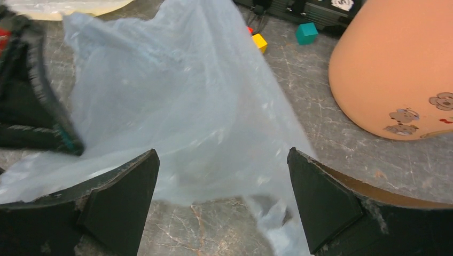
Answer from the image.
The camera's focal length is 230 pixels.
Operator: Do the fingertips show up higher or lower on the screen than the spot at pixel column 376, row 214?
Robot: Higher.
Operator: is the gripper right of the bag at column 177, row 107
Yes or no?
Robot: Yes.
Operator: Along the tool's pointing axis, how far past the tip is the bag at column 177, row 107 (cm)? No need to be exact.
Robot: 14
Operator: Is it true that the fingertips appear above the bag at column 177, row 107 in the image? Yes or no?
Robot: No.
